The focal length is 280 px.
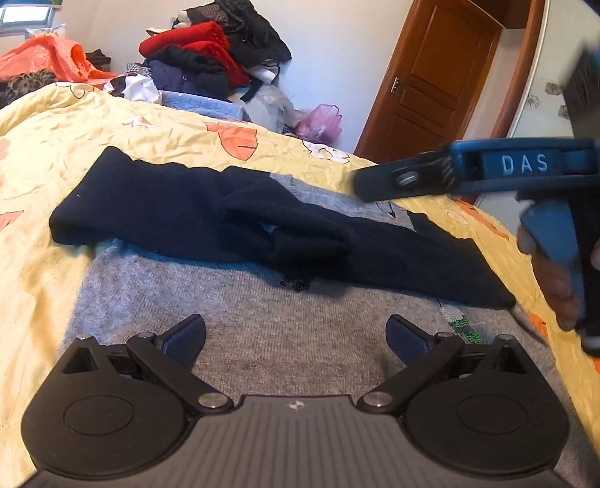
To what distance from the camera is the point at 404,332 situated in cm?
11.4

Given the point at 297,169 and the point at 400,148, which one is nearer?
the point at 297,169

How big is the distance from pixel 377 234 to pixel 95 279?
0.245 meters

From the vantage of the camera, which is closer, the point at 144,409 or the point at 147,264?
the point at 144,409

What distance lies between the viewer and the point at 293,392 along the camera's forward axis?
0.127 metres

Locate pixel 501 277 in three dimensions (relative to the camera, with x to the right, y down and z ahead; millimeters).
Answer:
(313, 41, 342)

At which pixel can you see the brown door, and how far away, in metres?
(435, 78), 1.811 metres

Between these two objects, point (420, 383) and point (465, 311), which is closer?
point (420, 383)

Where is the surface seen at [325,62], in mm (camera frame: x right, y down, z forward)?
(224, -1446, 1813)

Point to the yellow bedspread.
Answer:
(45, 149)

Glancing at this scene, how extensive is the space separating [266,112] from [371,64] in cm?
104.0

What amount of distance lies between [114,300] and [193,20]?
184.6cm

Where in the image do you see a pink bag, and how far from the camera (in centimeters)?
(322, 120), 179.5 centimeters

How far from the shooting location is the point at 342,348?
16.0 centimetres

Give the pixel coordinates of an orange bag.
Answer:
(49, 60)

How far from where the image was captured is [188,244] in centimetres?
18.0

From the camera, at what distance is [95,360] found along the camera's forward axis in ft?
0.218

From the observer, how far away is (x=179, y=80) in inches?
45.78

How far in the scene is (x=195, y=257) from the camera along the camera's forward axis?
6.98 inches

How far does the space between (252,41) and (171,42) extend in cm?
54.0

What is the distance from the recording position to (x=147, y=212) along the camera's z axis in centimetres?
18.6
